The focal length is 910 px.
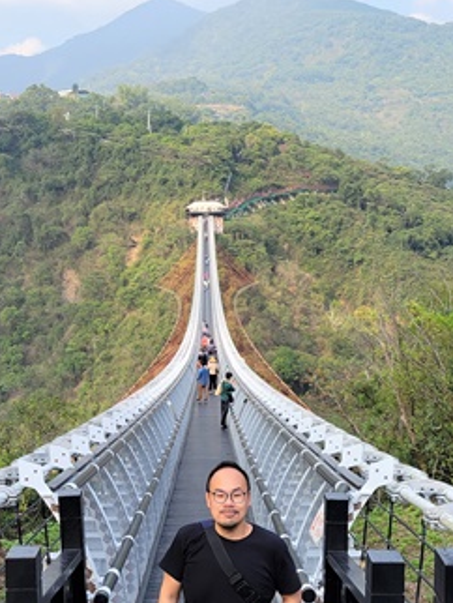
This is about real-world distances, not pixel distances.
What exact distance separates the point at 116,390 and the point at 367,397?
11.8m

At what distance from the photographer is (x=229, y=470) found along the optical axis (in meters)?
2.57

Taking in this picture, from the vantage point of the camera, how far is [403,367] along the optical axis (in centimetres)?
1642

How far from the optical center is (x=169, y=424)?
1028 cm

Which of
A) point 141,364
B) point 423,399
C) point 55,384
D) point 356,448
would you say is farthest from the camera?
point 55,384

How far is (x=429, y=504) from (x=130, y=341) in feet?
114

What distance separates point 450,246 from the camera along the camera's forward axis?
144 feet

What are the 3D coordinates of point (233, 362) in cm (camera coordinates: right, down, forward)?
(14, 129, 1929)

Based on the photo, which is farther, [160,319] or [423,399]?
[160,319]

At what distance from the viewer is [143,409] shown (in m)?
8.09

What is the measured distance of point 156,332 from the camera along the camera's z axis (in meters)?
35.3

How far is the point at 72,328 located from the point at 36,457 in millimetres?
39115

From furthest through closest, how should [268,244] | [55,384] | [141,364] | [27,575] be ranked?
[268,244] → [55,384] → [141,364] → [27,575]

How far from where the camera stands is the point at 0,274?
4979 cm

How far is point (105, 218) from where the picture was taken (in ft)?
177

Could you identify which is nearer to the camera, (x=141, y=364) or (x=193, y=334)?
(x=193, y=334)

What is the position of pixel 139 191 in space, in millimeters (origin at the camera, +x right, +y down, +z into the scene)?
(-5458, -6862, 56962)

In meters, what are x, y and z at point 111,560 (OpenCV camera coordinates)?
(-0.54, 1.22, 4.28)

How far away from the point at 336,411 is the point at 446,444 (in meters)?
8.62

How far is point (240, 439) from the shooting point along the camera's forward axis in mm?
9764

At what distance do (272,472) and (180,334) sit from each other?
24943mm

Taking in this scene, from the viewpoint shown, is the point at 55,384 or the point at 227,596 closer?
the point at 227,596

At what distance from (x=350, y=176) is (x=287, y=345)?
88.6 feet
